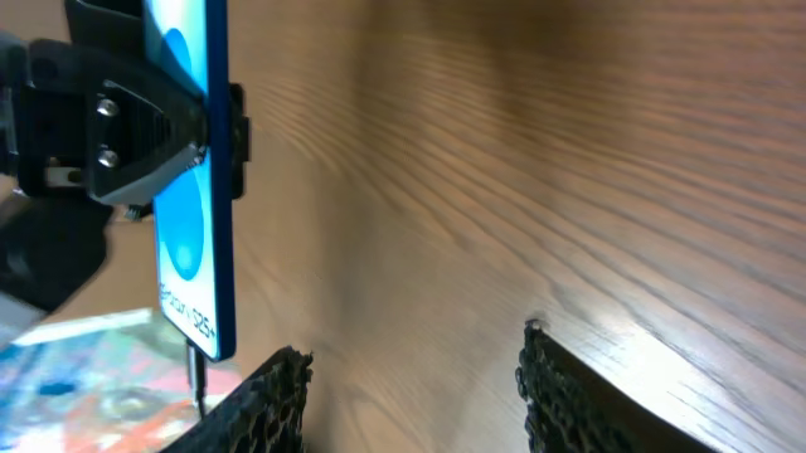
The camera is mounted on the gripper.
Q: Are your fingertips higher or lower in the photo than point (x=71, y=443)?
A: higher
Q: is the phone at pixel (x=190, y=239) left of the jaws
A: yes
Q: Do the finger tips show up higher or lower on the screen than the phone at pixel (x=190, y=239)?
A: lower
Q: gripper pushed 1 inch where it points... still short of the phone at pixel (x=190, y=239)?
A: yes
